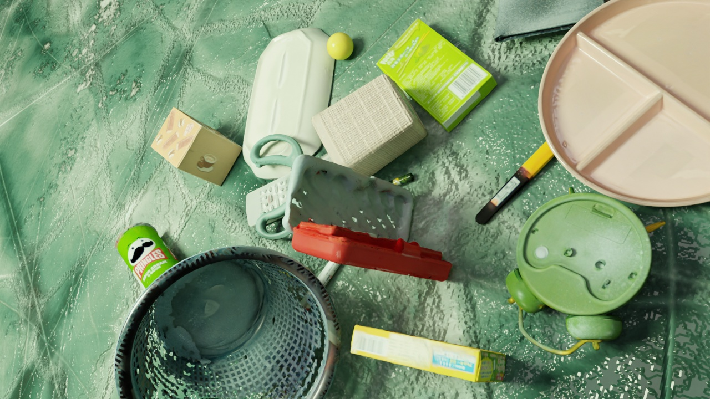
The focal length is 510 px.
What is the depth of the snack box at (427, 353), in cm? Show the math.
Endpoints: (351, 340), (505, 371)
Real size ≈ 16.3 cm
Apparent size = √((505 − 351)² + (371 − 340)²) = 157 px
Depth = focal length × real size / apparent size = 510 × 16.3 / 157 = 52.9 cm
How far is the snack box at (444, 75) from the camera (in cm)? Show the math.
Endpoints: (400, 37), (475, 106)
Real size ≈ 13.5 cm
Apparent size = √((475 − 400)² + (106 − 37)²) = 102 px
Depth = focal length × real size / apparent size = 510 × 13.5 / 102 = 67.5 cm
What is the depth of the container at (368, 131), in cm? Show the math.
Endpoints: (328, 155), (411, 104)
Real size ≈ 12.5 cm
Apparent size = √((411 − 328)² + (155 − 104)²) = 97 px
Depth = focal length × real size / apparent size = 510 × 12.5 / 97 = 65.7 cm
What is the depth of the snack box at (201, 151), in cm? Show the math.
Endpoints: (159, 129), (230, 169)
Real size ≈ 13.4 cm
Apparent size = √((230 − 159)² + (169 − 129)²) = 81 px
Depth = focal length × real size / apparent size = 510 × 13.4 / 81 = 84.4 cm
